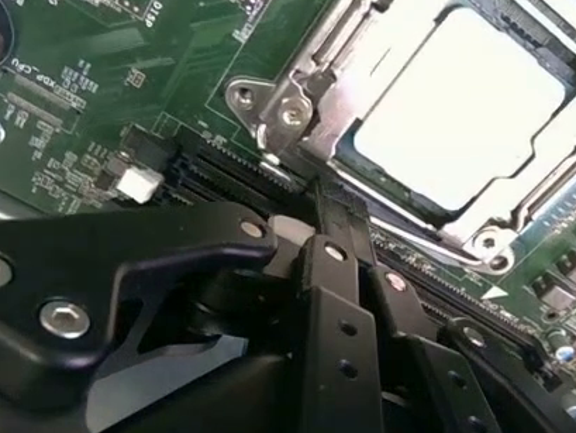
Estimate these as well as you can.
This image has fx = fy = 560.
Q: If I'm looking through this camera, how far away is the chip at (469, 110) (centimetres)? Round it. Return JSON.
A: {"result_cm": 14}
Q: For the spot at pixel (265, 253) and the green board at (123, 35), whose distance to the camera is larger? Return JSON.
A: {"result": "green board at (123, 35)"}
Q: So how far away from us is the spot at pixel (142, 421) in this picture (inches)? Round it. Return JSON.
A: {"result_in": 3}
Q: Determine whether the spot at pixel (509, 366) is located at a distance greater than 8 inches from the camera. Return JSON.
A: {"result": false}
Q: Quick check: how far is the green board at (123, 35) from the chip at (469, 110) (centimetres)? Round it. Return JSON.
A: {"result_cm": 9}
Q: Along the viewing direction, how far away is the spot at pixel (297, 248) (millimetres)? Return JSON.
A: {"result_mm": 129}
